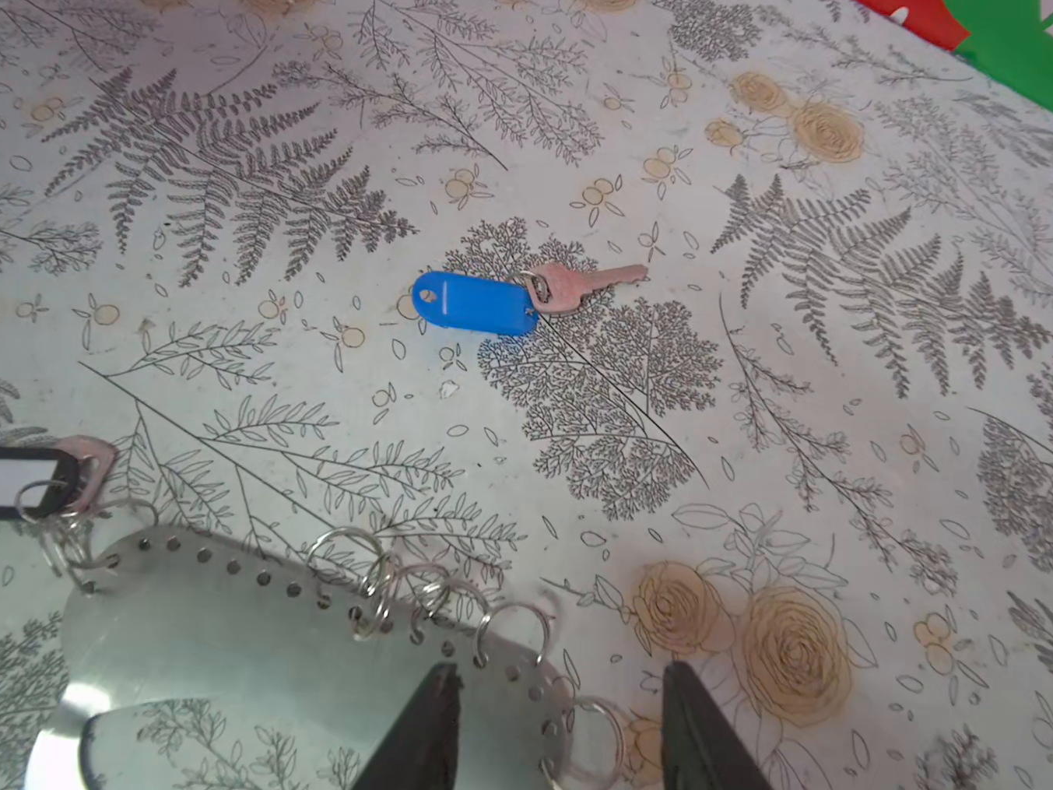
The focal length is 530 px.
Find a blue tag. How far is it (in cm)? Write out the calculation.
Location: (457, 301)
Endpoints: (412, 295), (535, 311)
Size in pixels = √((535 - 412)² + (311 - 295)²) = 124 px
True size ≈ 4.7 cm
Distance from the camera = focal length · true size / size in pixels = 530 · 4.7 / 124 = 20.1 cm
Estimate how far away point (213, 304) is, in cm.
19.8
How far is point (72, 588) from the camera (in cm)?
15.8
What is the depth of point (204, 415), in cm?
18.2
